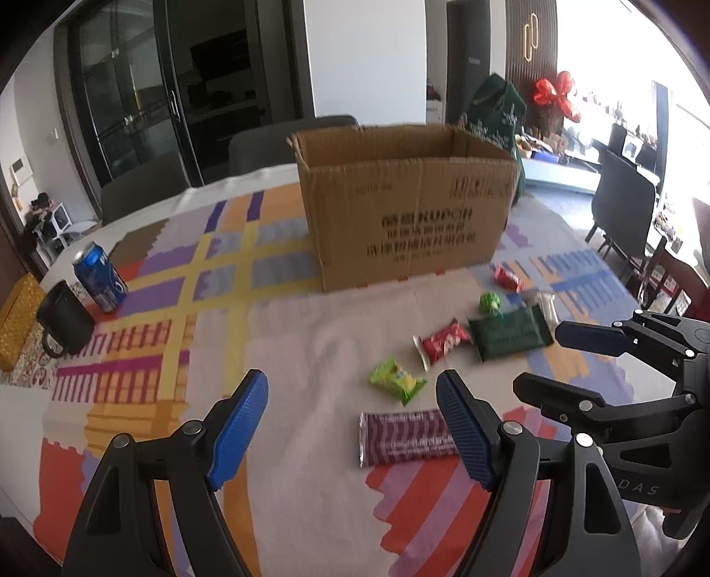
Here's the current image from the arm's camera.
(1) hey which is further back, the surface at [501, 317] or the surface at [297, 209]
Solution: The surface at [297, 209]
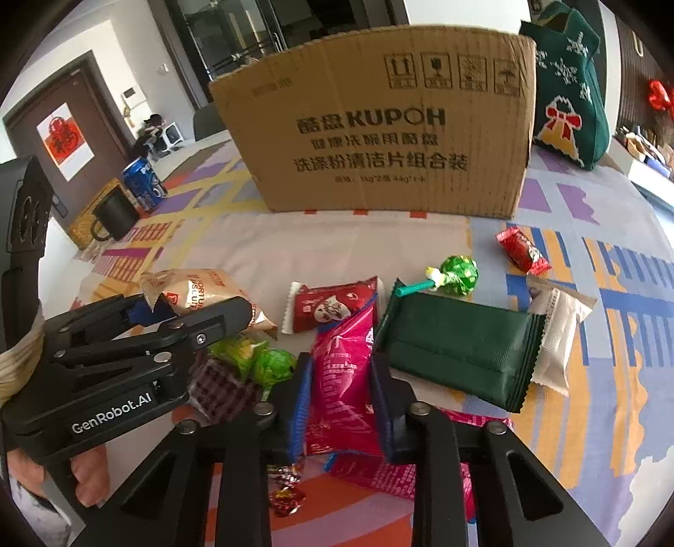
(2) hey which is further back, the surface at [374, 356] or the surface at [285, 197]
Solution: The surface at [285, 197]
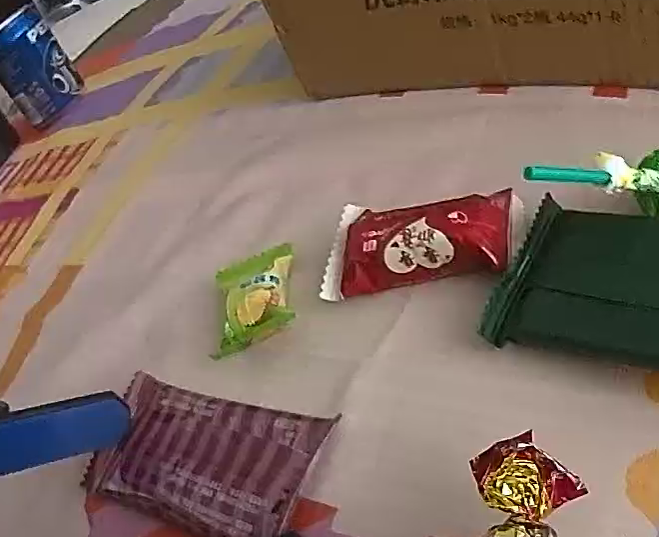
(3) hey which is further back, the surface at [261, 363] or the surface at [165, 85]
Solution: The surface at [165, 85]
